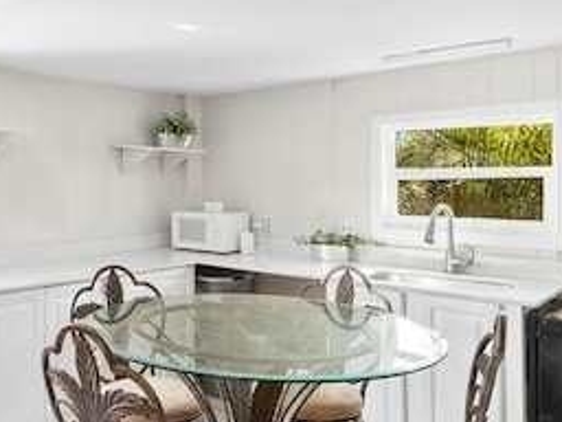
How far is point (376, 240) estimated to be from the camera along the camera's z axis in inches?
159

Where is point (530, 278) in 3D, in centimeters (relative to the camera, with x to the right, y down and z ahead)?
(123, 34, 356)

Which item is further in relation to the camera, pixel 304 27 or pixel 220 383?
pixel 304 27

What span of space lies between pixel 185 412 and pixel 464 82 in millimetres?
2461

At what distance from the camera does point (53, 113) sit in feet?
12.3

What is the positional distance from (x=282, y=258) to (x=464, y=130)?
1355 millimetres

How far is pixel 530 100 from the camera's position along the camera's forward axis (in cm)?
354

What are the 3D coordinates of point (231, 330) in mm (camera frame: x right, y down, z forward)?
(-194, 432, 2280)

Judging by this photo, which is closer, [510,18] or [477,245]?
[510,18]

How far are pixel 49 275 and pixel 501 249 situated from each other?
7.98 ft

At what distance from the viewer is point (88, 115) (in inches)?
157

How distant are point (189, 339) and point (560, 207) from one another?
2.22m

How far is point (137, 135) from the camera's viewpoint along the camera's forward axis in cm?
437

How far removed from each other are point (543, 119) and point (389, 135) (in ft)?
2.69

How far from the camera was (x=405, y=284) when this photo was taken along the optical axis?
10.7 feet

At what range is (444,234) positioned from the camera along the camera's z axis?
382cm

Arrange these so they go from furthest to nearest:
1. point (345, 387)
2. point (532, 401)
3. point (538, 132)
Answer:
point (538, 132) → point (532, 401) → point (345, 387)

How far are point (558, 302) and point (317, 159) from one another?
1.62 meters

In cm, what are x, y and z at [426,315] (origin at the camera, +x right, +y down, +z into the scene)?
(65, 49, 318)

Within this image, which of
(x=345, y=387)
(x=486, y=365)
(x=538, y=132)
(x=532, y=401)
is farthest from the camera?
(x=538, y=132)

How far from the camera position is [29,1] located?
7.31 ft

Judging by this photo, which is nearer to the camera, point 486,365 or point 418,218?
point 486,365

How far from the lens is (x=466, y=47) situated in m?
3.27
